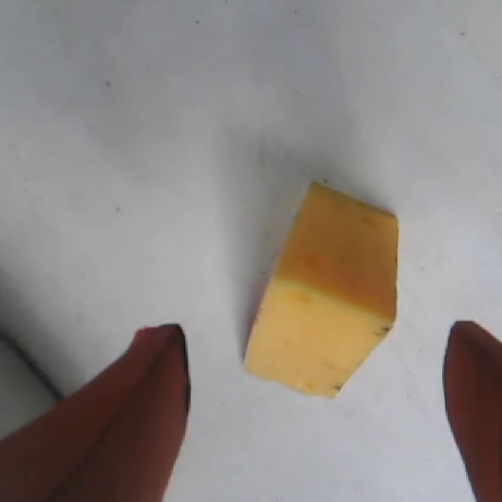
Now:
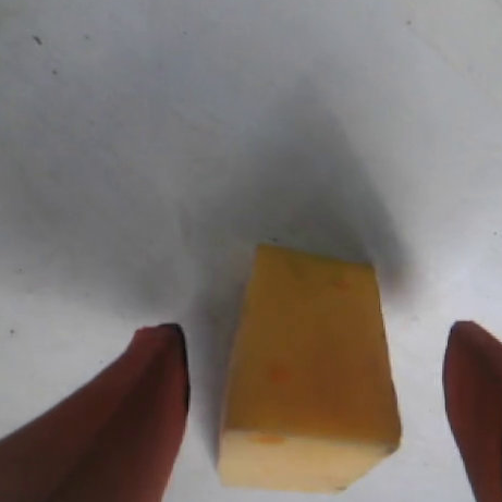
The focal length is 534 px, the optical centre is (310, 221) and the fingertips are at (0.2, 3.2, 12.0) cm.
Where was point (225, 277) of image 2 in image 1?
[283, 202]
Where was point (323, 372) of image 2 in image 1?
[347, 267]
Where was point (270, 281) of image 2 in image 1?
[318, 206]
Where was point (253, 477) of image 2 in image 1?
[274, 353]
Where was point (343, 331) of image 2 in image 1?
[366, 248]
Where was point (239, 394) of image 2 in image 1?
[284, 264]
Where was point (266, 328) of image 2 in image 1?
[310, 232]
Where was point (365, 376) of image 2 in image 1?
[377, 277]
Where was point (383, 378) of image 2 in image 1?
[390, 282]
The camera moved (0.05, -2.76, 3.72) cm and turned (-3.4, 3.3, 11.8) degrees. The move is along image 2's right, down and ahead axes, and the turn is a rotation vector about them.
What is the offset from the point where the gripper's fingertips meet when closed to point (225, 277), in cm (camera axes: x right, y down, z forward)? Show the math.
Same point in image 1: (283, 202)
Lens distortion: small
Without the rotation = (283, 202) rotated by (3.4, -3.3, -11.8) degrees = (245, 179)
Shift in y = 179 − 277 = -98 px
Pixels from centre = 179 − 221 = -42 px
Depth = (focal length × move down − pixels from centre × move ahead) ÷ shift = (534 × (-2.76) − (-42) × 3.72) ÷ (-98) = (-1473.84 − (-156.24)) ÷ (-98) = -1317.6 ÷ (-98) = 13.4 cm
Right of the camera = (x − centre x) × depth ÷ focal length = (225 − 310) × 13.4 ÷ 534 = -2.1 cm
Down from the camera = (y − centre y) × depth ÷ focal length = (277 − 221) × 13.4 ÷ 534 = 1.4 cm
Offset = (right, down, depth) − fingertips = (-2.1, 1.4, 13.4) − (0.2, 3.2, 12.0) = (-2.3, -1.8, 1.4) cm
Would the fingertips close on that exact spot? no
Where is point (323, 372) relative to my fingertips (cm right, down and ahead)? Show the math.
Same point in image 1: (347, 267)
Lens distortion: small
Without the rotation = (347, 267) rotated by (3.4, -3.3, -11.8) degrees = (322, 230)
Shift in y = 230 − 372 = -142 px
Pixels from centre = 230 − 221 = 9 px
Depth = (focal length × move down − pixels from centre × move ahead) ÷ shift = (534 × (-2.76) − 9 × 3.72) ÷ (-142) = (-1473.84 − 33.48) ÷ (-142) = -1507.32 ÷ (-142) = 10.6 cm
Right of the camera = (x − centre x) × depth ÷ focal length = (323 − 310) × 10.6 ÷ 534 = 0.3 cm
Down from the camera = (y − centre y) × depth ÷ focal length = (372 − 221) × 10.6 ÷ 534 = 3.0 cm
Offset = (right, down, depth) − fingertips = (0.3, 3.0, 10.6) − (0.2, 3.2, 12.0) = (0.1, -0.2, -1.4) cm
Would the fingertips close on that exact spot? yes
